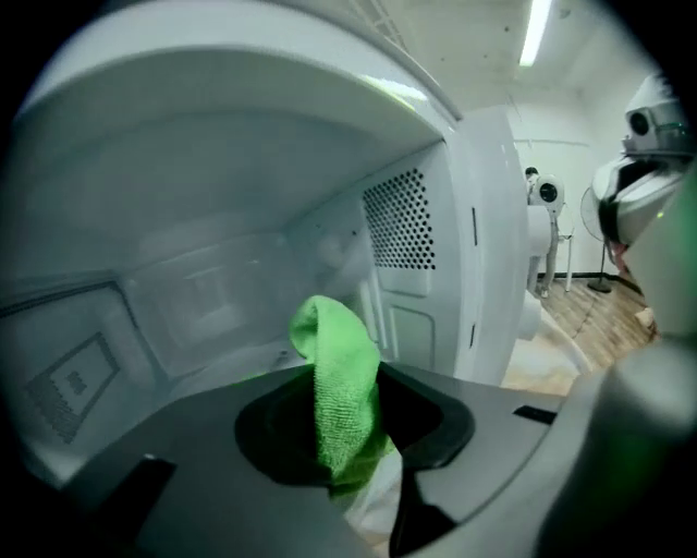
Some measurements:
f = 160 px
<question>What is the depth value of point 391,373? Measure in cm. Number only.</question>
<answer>9.3</answer>
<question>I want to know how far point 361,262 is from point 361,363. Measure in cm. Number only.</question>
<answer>8.1</answer>
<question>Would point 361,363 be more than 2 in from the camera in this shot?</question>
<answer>yes</answer>
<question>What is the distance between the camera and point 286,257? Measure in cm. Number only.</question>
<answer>26.9</answer>
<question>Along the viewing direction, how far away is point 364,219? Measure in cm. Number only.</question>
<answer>12.1</answer>
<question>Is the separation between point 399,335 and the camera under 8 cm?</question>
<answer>no</answer>
